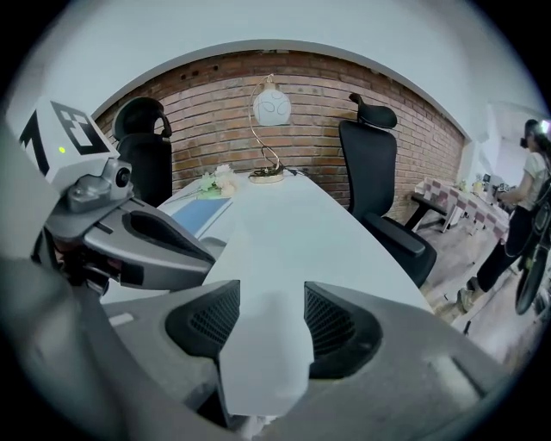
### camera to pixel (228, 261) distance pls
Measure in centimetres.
That's 18 centimetres.

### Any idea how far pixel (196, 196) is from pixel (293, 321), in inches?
approx 18 inches

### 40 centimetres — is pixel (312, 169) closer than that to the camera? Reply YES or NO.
NO

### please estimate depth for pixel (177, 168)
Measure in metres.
About 0.69 metres.

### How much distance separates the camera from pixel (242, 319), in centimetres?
11 centimetres from the camera.

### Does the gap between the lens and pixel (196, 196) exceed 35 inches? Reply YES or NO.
NO

